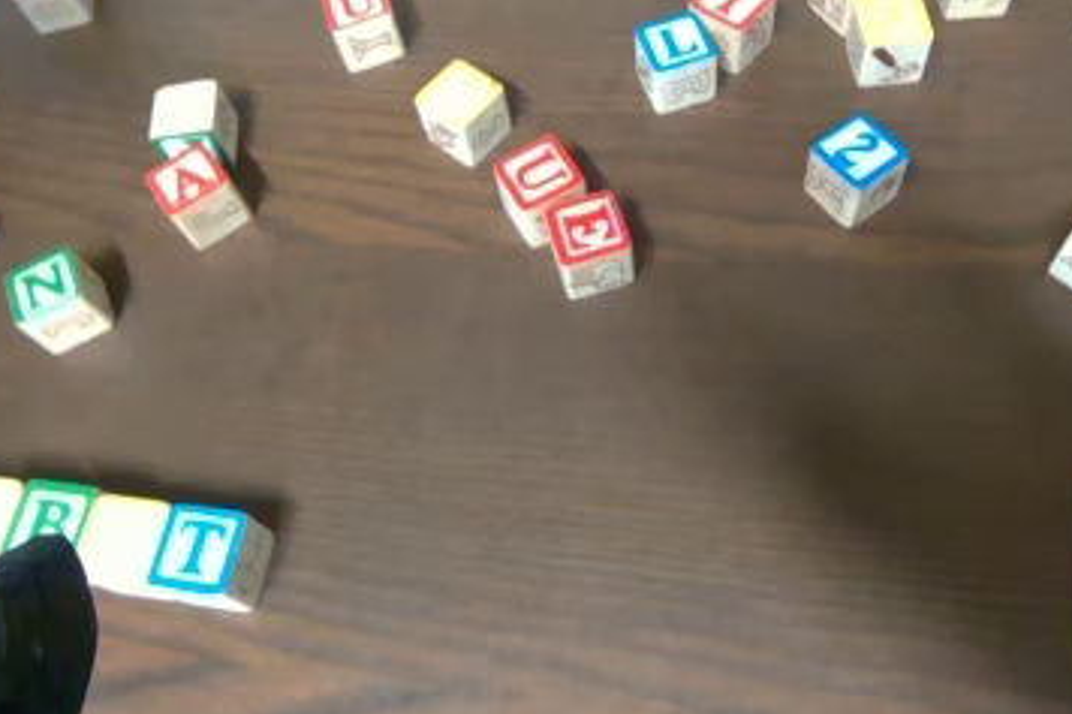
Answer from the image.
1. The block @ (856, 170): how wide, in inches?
1.6 inches
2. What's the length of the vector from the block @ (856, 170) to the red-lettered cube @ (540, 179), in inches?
5.2 inches
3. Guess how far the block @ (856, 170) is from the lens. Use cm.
40.2 centimetres
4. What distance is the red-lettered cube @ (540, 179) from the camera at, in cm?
41.4 centimetres
